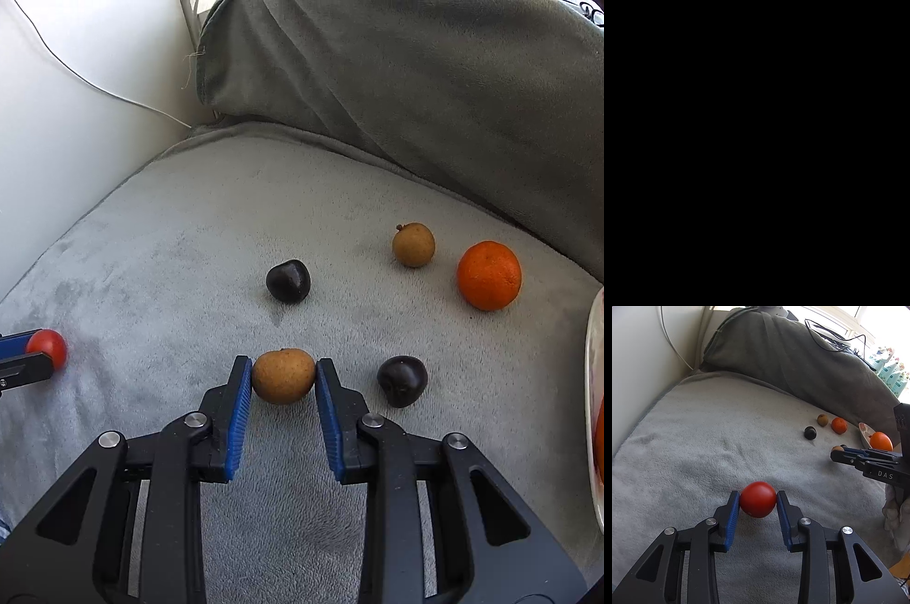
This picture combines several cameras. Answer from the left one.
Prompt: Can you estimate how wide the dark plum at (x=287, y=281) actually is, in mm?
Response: Close to 24 mm.

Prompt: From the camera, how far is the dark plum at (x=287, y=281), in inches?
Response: It's about 6.1 in away.

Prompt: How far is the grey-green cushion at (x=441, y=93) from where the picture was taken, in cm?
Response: The depth is 14.1 cm.

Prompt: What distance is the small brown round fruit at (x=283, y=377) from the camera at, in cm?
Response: Maybe 11.5 cm.

